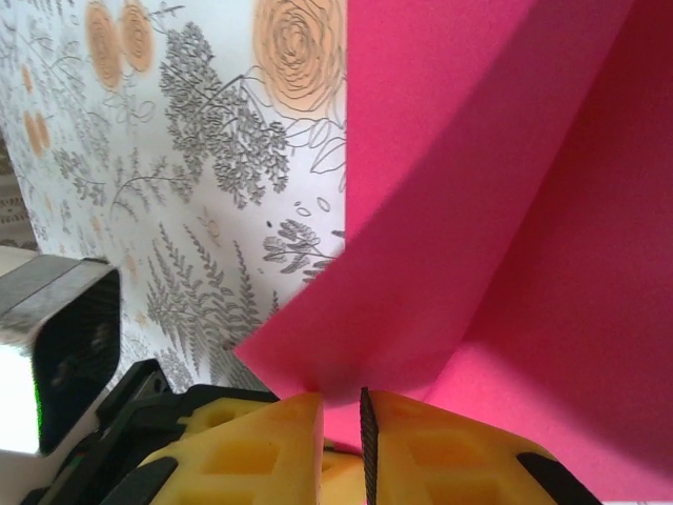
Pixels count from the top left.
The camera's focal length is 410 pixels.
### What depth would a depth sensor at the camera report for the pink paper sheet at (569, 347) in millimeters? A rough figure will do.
86 millimeters

